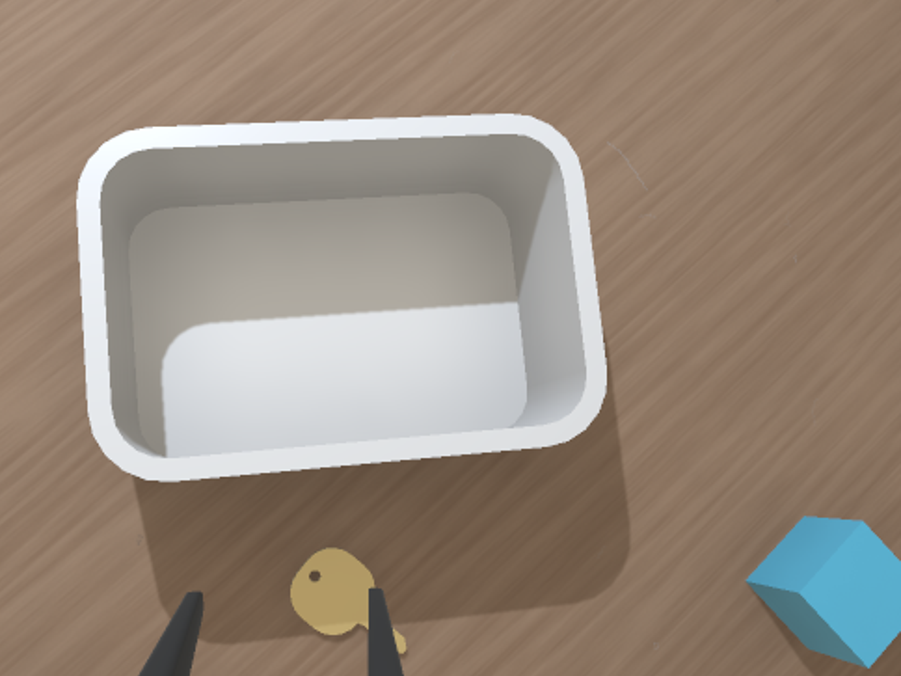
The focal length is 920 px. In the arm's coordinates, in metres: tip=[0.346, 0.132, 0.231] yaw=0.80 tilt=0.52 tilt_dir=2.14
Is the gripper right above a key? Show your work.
Key: at (334, 593)
Spot straight below the gripper: (268, 527)
Error right in the picture ≈ 0.023 m
Error up in the picture ≈ -0.022 m
Picture right, in the arm's axes = (cos(yaw), sin(yaw)) = (cos(0.80), sin(0.80)) = (0.697, 0.717)
Picture up, in the arm's axes = (-sin(yaw), cos(yaw)) = (-0.717, 0.697)
Move = error right × picture right + error up × picture up = 0.023 × (0.697, 0.717) + (-0.022) × (-0.717, 0.697) = (0.032, 0.001) m
Target = tip + move = (0.346, 0.132) + (0.032, 0.001) = (0.378, 0.133) m
Length of the move = √(0.032² + 0.001²) = 0.032 m
Lined up (within 0.02 m)? 0.032 ≥ 0.02, so no
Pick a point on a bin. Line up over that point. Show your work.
Bin: at (336, 293)
Spot straight below the gripper: (268, 527)
Error right in the picture ≈ 0.025 m
Error up in the picture ≈ 0.084 m
Picture right, in the arm's axes = (cos(yaw), sin(yaw)) = (cos(0.80), sin(0.80)) = (0.697, 0.717)
Picture up, in the arm's axes = (-sin(yaw), cos(yaw)) = (-0.717, 0.697)
Move = error right × picture right + error up × picture up = 0.025 × (0.697, 0.717) + 0.084 × (-0.717, 0.697) = (-0.043, 0.076) m
Target = tip + move = (0.346, 0.132) + (-0.043, 0.076) = (0.303, 0.208) m
Length of the move = √((-0.043)² + 0.076²) = 0.087 m
Lined up before the move (within 0.02 m)? 0.087 ≥ 0.02, so no
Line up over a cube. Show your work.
Cube: at (834, 589)
Spot straight below the gripper: (268, 527)
Error right in the picture ≈ 0.188 m
Error up in the picture ≈ -0.023 m
Picture right, in the arm's axes = (cos(yaw), sin(yaw)) = (cos(0.80), sin(0.80)) = (0.697, 0.717)
Picture up, in the arm's axes = (-sin(yaw), cos(yaw)) = (-0.717, 0.697)
Move = error right × picture right + error up × picture up = 0.188 × (0.697, 0.717) + (-0.023) × (-0.717, 0.697) = (0.148, 0.119) m
Target = tip + move = (0.346, 0.132) + (0.148, 0.119) = (0.494, 0.251) m
Length of the move = √(0.148² + 0.119²) = 0.190 m
Lined up before the move (within 0.02 m)? 0.190 ≥ 0.02, so no
